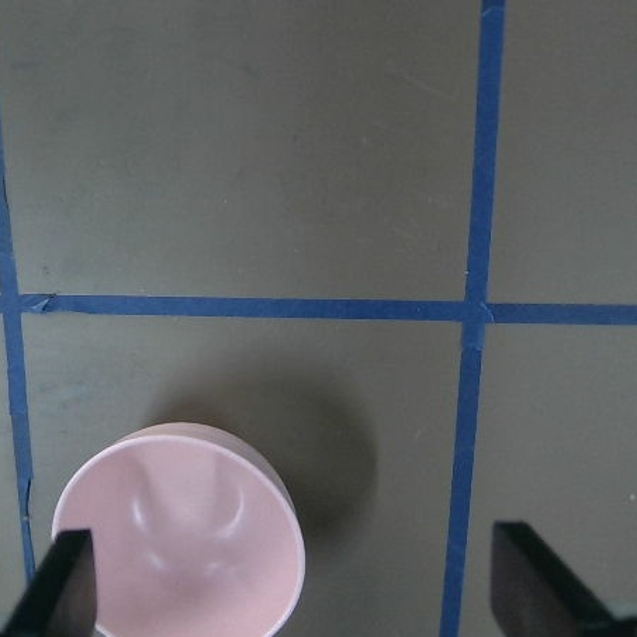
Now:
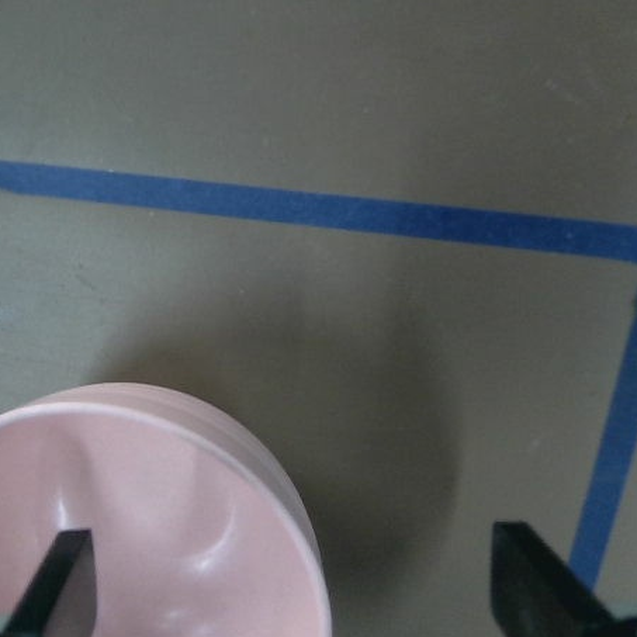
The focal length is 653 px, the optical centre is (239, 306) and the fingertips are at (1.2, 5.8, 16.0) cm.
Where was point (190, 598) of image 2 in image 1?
[221, 555]
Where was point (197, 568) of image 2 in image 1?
[224, 536]
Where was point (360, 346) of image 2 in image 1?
[307, 384]
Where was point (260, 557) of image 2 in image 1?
[262, 521]
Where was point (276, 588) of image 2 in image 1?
[273, 537]
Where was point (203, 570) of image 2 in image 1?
[227, 536]
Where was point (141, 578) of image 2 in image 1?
[189, 548]
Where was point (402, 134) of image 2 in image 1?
[317, 261]
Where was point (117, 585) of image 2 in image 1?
[174, 555]
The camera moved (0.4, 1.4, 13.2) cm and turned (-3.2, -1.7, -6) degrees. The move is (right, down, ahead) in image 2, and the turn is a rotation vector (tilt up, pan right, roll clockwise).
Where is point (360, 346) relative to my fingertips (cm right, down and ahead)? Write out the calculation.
Match in image 1: (307, 384)
Lens distortion: small
Corrected for the turn = (307, 384) rotated by (3.2, 1.7, 6) degrees = (320, 355)
Disparity in x = 320 − 360 = -40 px
Pixels from centre = 320 − 239 = 81 px
Depth = (focal length × move right − pixels from centre × move ahead) / disparity = (653 × 0.4 − 81 × 13.2) / (-40) = (261.2 − 1069.2) / (-40) = -808 / (-40) = 20.2 cm
Right of the camera = (x − centre x) × depth / focal length = (360 − 239) × 20.2 / 653 = 3.7 cm
Down from the camera = (y − centre y) × depth / focal length = (346 − 306) × 20.2 / 653 = 1.2 cm
Offset = (right, down, depth) − fingertips = (3.7, 1.2, 20.2) − (1.2, 5.8, 16.0) = (2.5, -4.6, 4.2) cm
Between the fingers? no
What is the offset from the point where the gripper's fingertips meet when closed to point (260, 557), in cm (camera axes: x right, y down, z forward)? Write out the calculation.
Match in image 1: (262, 521)
Lens distortion: small
Corrected for the turn = (262, 521) rotated by (3.2, 1.7, 6) degrees = (260, 484)
Disparity in y = 484 − 557 = -73 px
Pixels from centre = 484 − 306 = 178 px
Depth = (focal length × move down − pixels from centre × move ahead) / disparity = (653 × 1.4 − 178 × 13.2) / (-73) = (914.2 − 2349.6) / (-73) = -1435.4 / (-73) = 19.7 cm
Right of the camera = (x − centre x) × depth / focal length = (260 − 239) × 19.7 / 653 = 0.6 cm
Down from the camera = (y − centre y) × depth / focal length = (557 − 306) × 19.7 / 653 = 7.6 cm
Offset = (right, down, depth) − fingertips = (0.6, 7.6, 19.7) − (1.2, 5.8, 16.0) = (-0.6, 1.8, 3.7) cm
Between the fingers? no
